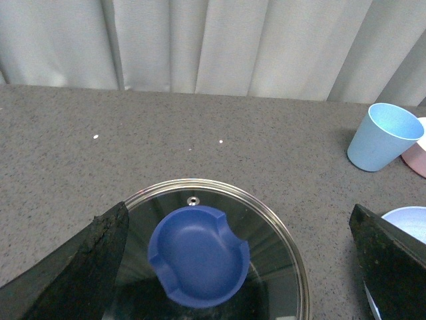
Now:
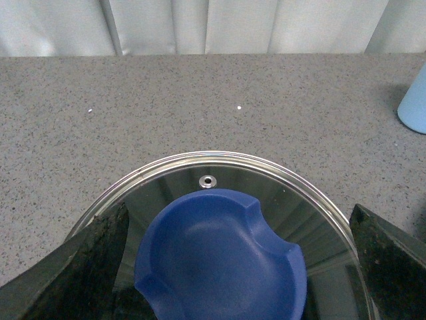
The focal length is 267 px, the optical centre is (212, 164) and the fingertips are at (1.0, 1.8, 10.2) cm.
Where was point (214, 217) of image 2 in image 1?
[196, 223]
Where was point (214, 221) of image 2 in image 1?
[196, 226]
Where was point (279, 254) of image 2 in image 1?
[235, 246]
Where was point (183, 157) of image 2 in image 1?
[175, 182]
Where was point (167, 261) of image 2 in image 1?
[167, 248]
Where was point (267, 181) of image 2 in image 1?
[236, 203]
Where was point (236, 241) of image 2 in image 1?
[209, 238]
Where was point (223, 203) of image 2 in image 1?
[202, 214]
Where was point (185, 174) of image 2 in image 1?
[175, 195]
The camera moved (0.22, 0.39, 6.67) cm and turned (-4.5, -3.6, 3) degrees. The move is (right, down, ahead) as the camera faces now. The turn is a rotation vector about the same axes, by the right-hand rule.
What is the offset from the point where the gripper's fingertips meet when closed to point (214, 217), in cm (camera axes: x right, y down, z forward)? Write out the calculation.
In image 1: (196, 223)
Lens distortion: small
Corrected for the turn = (196, 223) rotated by (4.5, 3.6, -3) degrees = (215, 202)
Shift in y = 202 − 217 = -15 px
Pixels from centre = 202 − 164 = 38 px
Depth = (focal length × move down − pixels from centre × move ahead) ÷ shift = (267 × 0.39 − 38 × 6.67) ÷ (-15) = (104.13 − 253.46) ÷ (-15) = -149.33 ÷ (-15) = 10.0 cm
Right of the camera = (x − centre x) × depth ÷ focal length = (214 − 212) × 10.0 ÷ 267 = 0.1 cm
Down from the camera = (y − centre y) × depth ÷ focal length = (217 − 164) × 10.0 ÷ 267 = 2.0 cm
Offset = (right, down, depth) − fingertips = (0.1, 2.0, 10.0) − (1.0, 1.8, 10.2) = (-0.9, 0.2, -0.2) cm
Would the fingertips close on that exact spot? yes
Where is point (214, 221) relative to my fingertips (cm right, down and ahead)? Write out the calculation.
In image 1: (196, 226)
Lens distortion: small
Corrected for the turn = (196, 226) rotated by (4.5, 3.6, -3) degrees = (216, 204)
Shift in y = 204 − 221 = -17 px
Pixels from centre = 204 − 164 = 40 px
Depth = (focal length × move down − pixels from centre × move ahead) ÷ shift = (267 × 0.39 − 40 × 6.67) ÷ (-17) = (104.13 − 266.8) ÷ (-17) = -162.67 ÷ (-17) = 9.6 cm
Right of the camera = (x − centre x) × depth ÷ focal length = (214 − 212) × 9.6 ÷ 267 = 0.1 cm
Down from the camera = (y − centre y) × depth ÷ focal length = (221 − 164) × 9.6 ÷ 267 = 2.0 cm
Offset = (right, down, depth) − fingertips = (0.1, 2.0, 9.6) − (1.0, 1.8, 10.2) = (-0.9, 0.2, -0.6) cm
Would the fingertips close on that exact spot? yes
